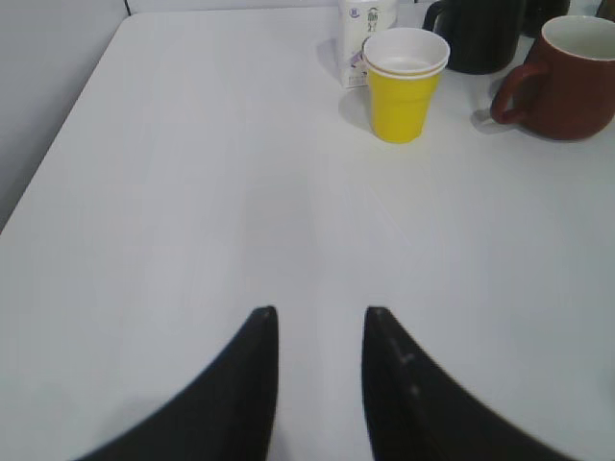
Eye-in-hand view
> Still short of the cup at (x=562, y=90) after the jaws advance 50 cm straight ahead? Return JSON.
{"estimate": false}
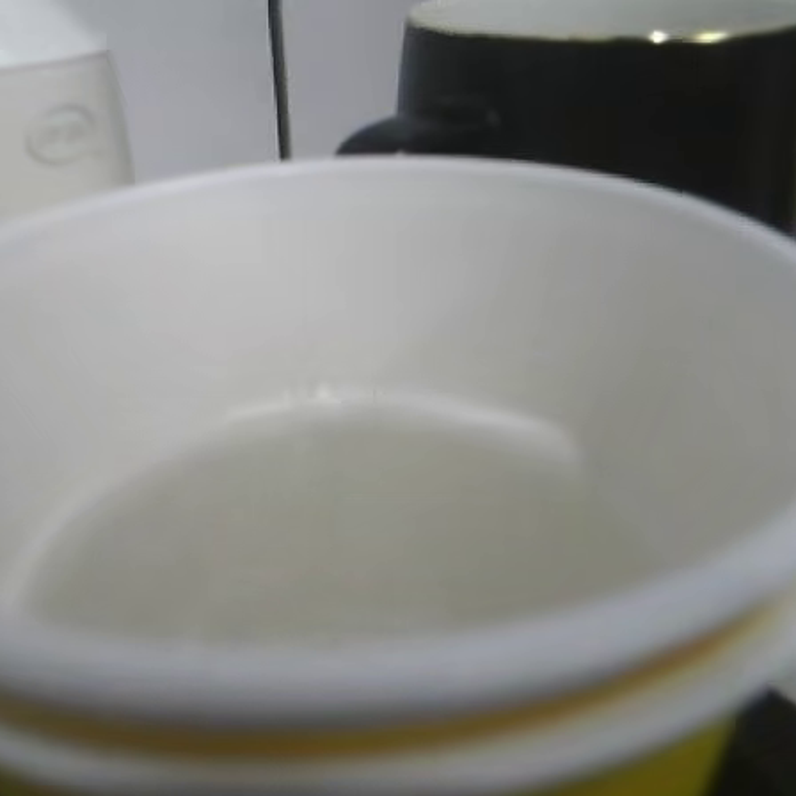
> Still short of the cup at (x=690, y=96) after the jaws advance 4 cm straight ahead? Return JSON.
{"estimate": true}
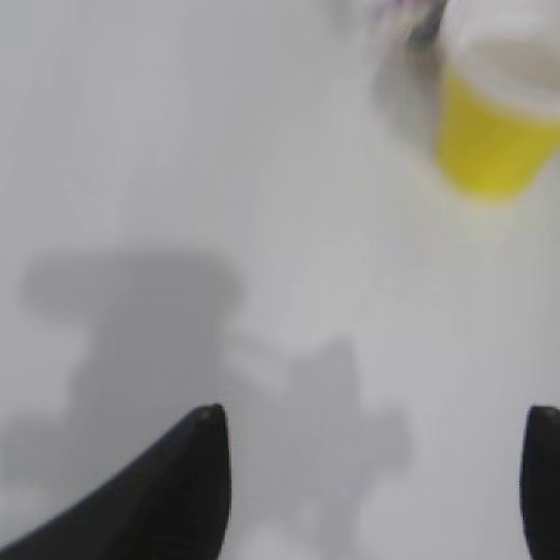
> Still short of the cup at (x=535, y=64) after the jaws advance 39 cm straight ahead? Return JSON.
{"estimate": false}
